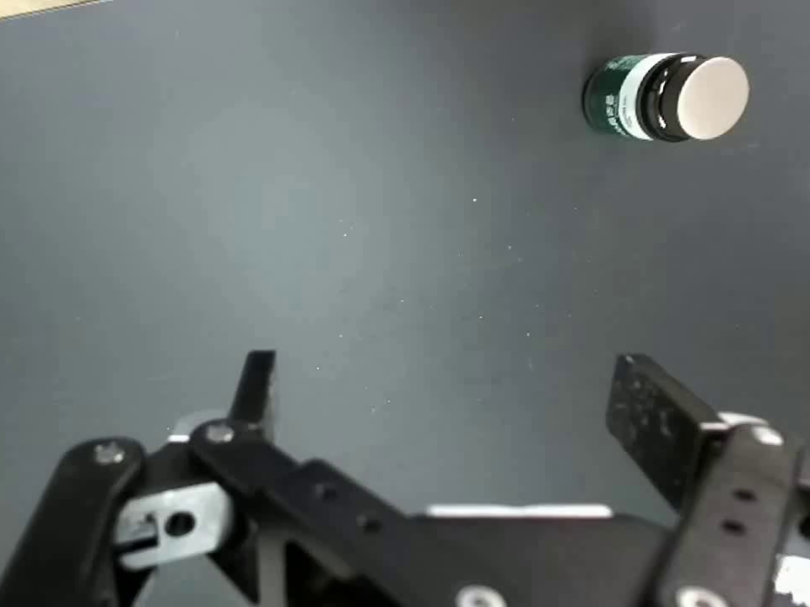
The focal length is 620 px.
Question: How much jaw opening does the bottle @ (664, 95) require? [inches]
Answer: About 2.5 inches.

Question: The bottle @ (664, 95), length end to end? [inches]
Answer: About 4.8 inches.

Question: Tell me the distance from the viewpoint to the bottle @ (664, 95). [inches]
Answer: About 17.7 inches.

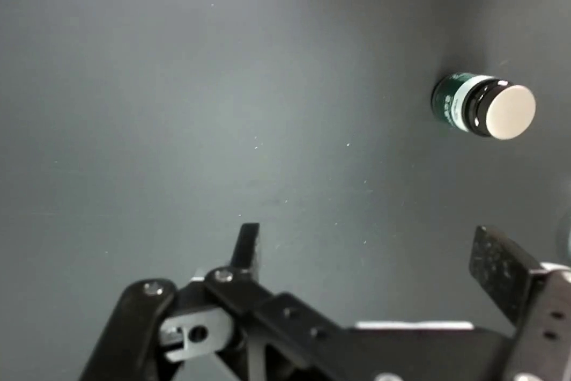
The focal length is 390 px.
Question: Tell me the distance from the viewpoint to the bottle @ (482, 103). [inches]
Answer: About 16.5 inches.

